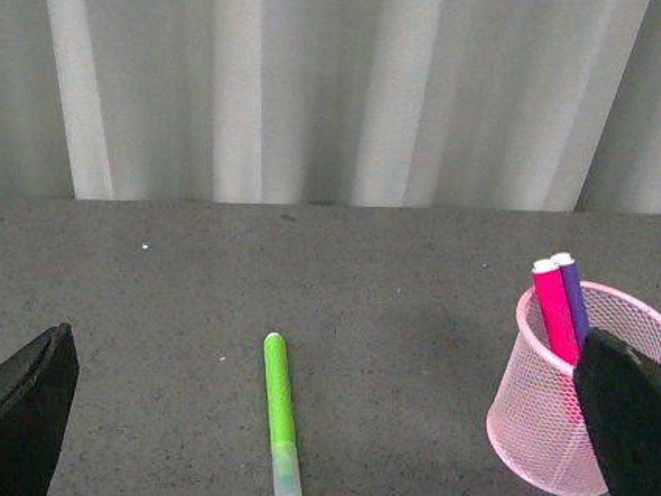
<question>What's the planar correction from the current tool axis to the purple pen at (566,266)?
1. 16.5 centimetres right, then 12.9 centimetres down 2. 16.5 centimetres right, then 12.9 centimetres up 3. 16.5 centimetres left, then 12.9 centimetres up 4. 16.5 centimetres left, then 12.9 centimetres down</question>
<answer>1</answer>
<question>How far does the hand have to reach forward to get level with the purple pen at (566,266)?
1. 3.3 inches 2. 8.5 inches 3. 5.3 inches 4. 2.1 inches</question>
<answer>2</answer>
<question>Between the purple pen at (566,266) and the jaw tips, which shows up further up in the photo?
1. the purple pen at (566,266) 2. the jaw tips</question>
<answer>1</answer>
